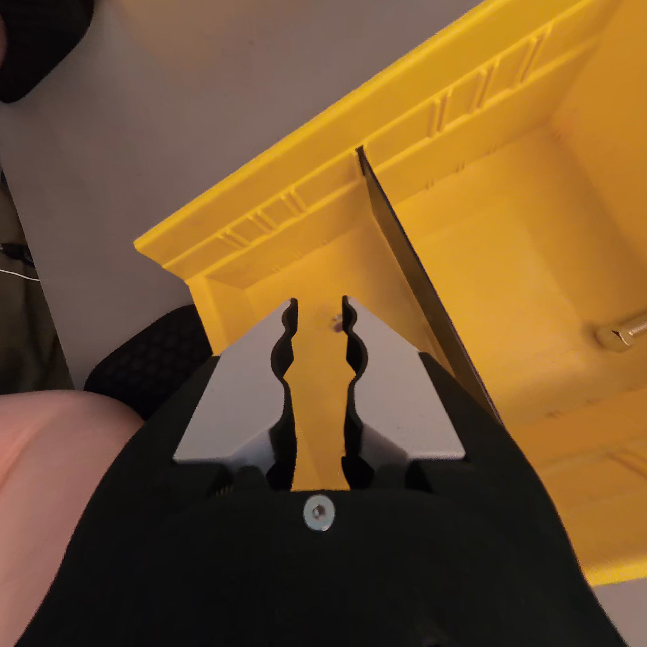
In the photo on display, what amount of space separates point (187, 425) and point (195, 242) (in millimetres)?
132

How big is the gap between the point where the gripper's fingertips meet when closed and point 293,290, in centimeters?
8.7

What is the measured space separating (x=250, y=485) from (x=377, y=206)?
0.561 feet

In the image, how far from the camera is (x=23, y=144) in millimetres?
340

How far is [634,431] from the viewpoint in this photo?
13.9 centimetres

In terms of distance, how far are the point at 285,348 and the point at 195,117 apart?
29.4cm

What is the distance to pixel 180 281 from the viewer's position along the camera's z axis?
26.9cm

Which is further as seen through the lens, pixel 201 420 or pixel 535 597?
pixel 201 420

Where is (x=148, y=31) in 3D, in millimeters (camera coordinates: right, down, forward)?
(-187, -313, 291)

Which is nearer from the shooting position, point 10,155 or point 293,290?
point 293,290

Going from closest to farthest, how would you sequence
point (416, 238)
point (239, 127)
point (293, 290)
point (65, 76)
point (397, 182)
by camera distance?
point (397, 182) → point (416, 238) → point (293, 290) → point (239, 127) → point (65, 76)

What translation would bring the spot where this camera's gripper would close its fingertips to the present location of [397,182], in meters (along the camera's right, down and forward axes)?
(0.053, -0.085, 0.035)

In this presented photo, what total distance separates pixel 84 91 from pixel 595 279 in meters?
0.531

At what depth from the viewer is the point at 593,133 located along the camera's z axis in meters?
0.166

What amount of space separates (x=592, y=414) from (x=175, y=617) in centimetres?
22.4

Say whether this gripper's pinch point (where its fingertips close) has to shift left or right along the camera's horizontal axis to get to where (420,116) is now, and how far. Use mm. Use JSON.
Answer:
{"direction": "right", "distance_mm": 53}

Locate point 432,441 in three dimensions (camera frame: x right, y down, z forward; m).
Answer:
(0.027, 0.029, 0.067)

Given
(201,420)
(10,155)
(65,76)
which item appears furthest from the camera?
(10,155)

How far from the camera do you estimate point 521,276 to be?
0.622 feet

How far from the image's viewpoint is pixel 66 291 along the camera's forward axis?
12.21 inches

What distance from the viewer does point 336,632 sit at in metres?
0.038

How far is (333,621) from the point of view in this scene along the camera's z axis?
3.9 centimetres

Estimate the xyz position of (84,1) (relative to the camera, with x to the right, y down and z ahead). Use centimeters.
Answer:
(-26.9, -36.4, 30.6)

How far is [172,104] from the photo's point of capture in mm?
279

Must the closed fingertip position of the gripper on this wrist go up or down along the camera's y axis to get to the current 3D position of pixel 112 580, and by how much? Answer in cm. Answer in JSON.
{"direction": "down", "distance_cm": 5.3}

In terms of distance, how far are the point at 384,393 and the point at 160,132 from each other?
1.158 feet
